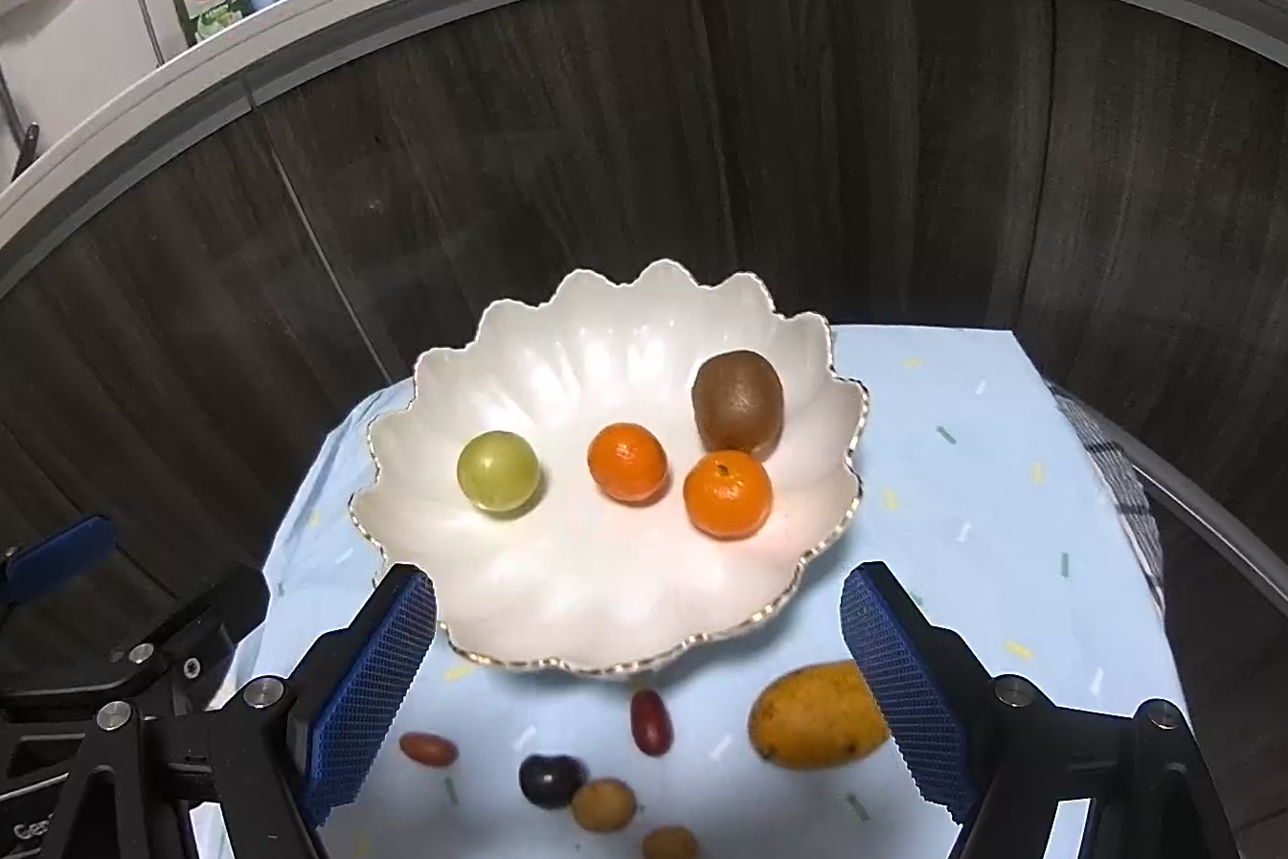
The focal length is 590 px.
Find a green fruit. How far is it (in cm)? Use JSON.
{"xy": [497, 463], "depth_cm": 33.2}
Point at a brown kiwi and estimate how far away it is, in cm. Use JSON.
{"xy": [736, 389], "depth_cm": 32.2}
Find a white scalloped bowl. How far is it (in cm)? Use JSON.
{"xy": [588, 583], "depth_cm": 31.0}
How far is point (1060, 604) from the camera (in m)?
0.238
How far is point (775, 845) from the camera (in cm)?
19.9
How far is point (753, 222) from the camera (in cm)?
66.4
